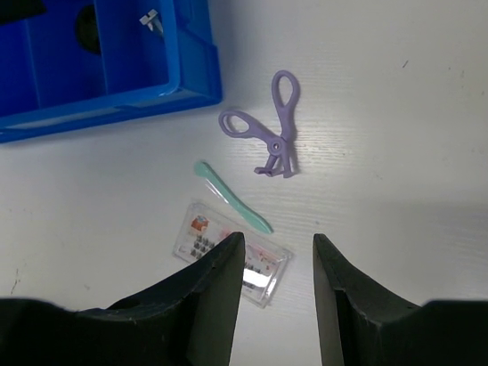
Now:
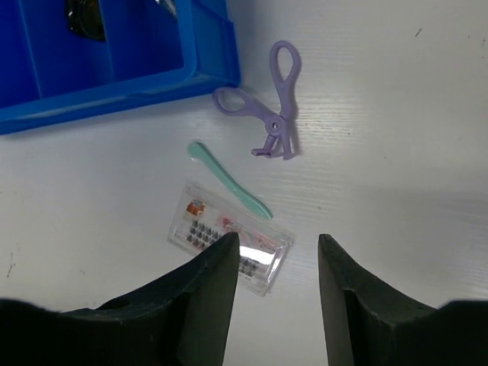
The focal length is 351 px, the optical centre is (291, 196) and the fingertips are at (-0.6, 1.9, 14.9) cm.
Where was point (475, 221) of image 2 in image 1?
[462, 234]
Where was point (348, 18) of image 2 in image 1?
[342, 51]
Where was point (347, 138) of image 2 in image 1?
[343, 158]
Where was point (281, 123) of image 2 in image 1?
[282, 144]
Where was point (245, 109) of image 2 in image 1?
[249, 131]
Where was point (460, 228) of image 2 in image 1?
[450, 241]
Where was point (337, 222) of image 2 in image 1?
[334, 236]
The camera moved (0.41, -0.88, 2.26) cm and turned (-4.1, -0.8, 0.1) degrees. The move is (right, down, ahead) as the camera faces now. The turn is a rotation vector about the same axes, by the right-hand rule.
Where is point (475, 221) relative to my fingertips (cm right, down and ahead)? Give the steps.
Same point in image 1: (462, 234)
Lens distortion: small
With the camera's turn undone = (462, 234) rotated by (4.1, 0.8, -0.1) degrees = (467, 209)
Disparity in y = 209 - 221 = -12 px
Pixels from centre = 209 - 196 = 13 px
Depth = (focal length * move down - pixels from centre * move ahead) / disparity = (351 * (-0.88) - 13 * 2.26) / (-12) = (-308.88 - 29.38) / (-12) = -338.26 / (-12) = 28.2 cm
Right of the camera = (x - centre x) * depth / focal length = (475 - 291) * 28.2 / 351 = 14.8 cm
Down from the camera = (y - centre y) * depth / focal length = (221 - 196) * 28.2 / 351 = 2.0 cm
Offset = (right, down, depth) - fingertips = (14.8, 2.0, 28.2) - (-0.6, 1.9, 14.9) = (15.4, 0.1, 13.3) cm
Between the fingers? no
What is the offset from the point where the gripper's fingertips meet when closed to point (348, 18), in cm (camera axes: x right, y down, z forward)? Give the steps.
Same point in image 1: (342, 51)
Lens distortion: small
With the camera's turn undone = (342, 51) rotated by (4.1, 0.8, -0.1) degrees = (349, 20)
Disparity in y = 20 - 18 = 2 px, too small to triangulate
Depth: about 27.7 cm
Right of the camera: about 4.6 cm
Down from the camera: about -14.2 cm
Offset = (right, down, depth) - fingertips = (4.6, -14.2, 27.7) - (-0.6, 1.9, 14.9) = (5.2, -16.1, 12.8) cm
Between the fingers? no
